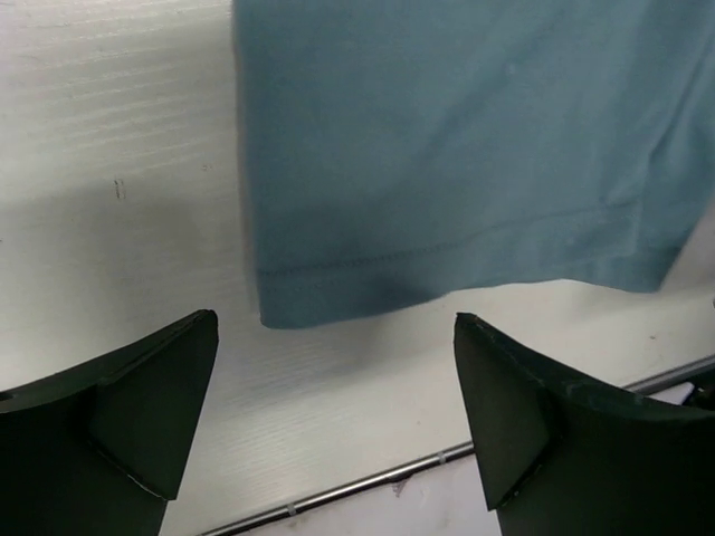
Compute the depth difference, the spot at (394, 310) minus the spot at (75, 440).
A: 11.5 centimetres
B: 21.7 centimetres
A: 11.5 centimetres
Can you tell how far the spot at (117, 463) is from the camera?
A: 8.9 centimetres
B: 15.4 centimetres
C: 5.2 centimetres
A: 8.9 centimetres
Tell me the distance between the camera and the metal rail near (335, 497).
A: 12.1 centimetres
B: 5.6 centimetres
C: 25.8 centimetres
C: 25.8 centimetres
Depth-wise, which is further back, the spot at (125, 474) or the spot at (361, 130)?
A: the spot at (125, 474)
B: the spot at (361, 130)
B: the spot at (361, 130)
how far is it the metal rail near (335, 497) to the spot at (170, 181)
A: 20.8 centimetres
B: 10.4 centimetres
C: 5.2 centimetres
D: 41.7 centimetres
A: 20.8 centimetres
